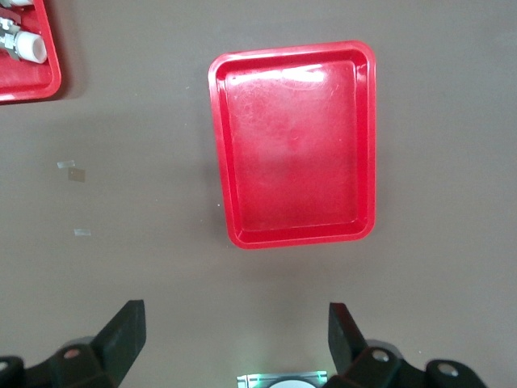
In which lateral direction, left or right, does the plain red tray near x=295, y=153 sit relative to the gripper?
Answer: right
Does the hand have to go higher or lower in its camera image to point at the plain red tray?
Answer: up
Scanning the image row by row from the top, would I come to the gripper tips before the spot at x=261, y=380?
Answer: yes
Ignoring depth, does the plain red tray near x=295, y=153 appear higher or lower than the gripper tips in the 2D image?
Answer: higher
